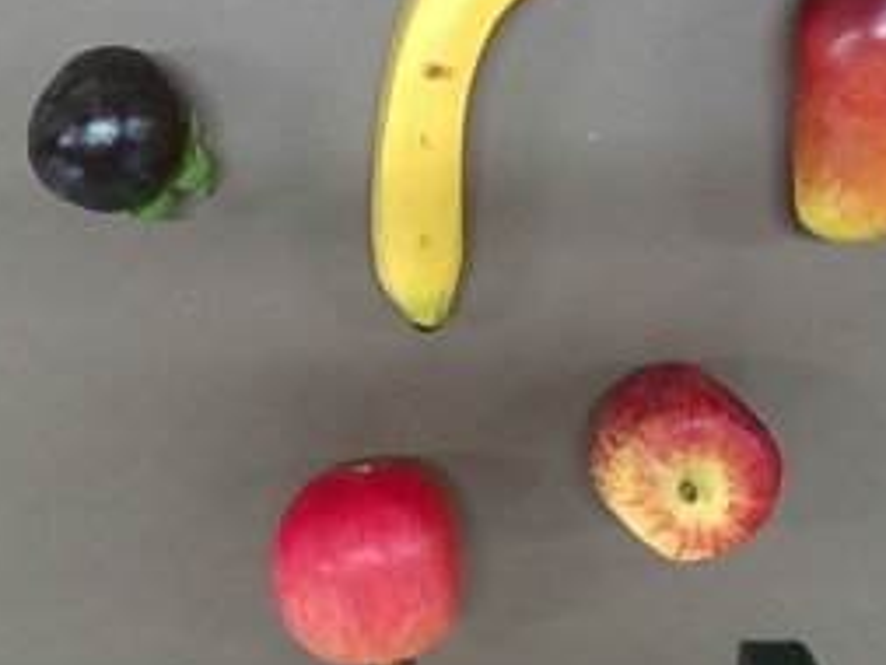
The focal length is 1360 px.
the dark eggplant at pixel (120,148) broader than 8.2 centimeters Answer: No.
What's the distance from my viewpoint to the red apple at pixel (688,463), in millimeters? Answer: It's roughly 501 millimeters from the lens.
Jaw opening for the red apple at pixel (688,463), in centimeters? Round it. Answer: 7 centimeters
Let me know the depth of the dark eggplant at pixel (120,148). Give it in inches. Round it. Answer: Its depth is about 19 inches.
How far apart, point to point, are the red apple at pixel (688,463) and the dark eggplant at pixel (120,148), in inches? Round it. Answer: I'd say 9 inches.
